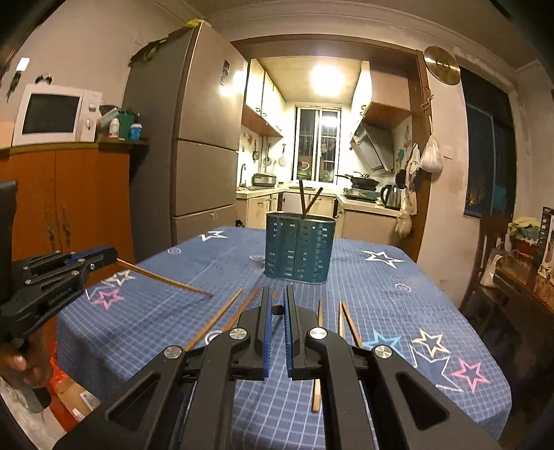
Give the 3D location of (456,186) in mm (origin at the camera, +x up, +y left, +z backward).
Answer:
(357, -1310, -1103)

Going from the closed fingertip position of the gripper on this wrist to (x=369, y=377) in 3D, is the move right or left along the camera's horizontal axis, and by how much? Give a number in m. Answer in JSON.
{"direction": "right", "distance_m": 0.030}

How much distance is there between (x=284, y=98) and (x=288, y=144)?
0.82 meters

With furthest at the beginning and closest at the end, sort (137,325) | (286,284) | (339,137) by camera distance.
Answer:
(339,137) → (286,284) → (137,325)

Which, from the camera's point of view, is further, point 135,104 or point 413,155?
point 413,155

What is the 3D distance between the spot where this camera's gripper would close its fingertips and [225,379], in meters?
0.08

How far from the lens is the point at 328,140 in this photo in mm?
3379

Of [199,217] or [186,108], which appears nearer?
[186,108]

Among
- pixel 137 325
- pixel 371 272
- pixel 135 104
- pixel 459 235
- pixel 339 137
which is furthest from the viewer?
pixel 339 137

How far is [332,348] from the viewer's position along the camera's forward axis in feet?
0.21

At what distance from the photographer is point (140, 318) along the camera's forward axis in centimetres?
28.2

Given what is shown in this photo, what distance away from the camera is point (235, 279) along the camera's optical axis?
0.47 metres

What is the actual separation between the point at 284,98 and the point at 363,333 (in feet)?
12.23

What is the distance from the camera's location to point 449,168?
1.08 meters

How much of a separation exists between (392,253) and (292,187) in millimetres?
2700

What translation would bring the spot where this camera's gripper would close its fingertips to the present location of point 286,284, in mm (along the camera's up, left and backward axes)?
(-69, -21, -330)

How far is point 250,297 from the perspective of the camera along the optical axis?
387 millimetres

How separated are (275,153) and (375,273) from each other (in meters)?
3.32

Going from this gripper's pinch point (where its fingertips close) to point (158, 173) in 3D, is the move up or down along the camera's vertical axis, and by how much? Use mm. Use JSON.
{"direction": "up", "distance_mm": 335}

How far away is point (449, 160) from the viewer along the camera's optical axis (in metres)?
1.07

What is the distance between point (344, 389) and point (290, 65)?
279.8 cm

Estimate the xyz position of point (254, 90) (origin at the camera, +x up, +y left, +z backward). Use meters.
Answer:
(1.549, 0.232, -1.876)

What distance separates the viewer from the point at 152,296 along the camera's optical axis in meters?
0.35

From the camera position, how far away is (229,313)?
1.110ft

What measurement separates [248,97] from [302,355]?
7.399 ft

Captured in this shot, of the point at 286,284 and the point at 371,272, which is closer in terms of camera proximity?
the point at 286,284

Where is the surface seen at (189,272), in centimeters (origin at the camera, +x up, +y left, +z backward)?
(-8.7, 20.5, -47.2)
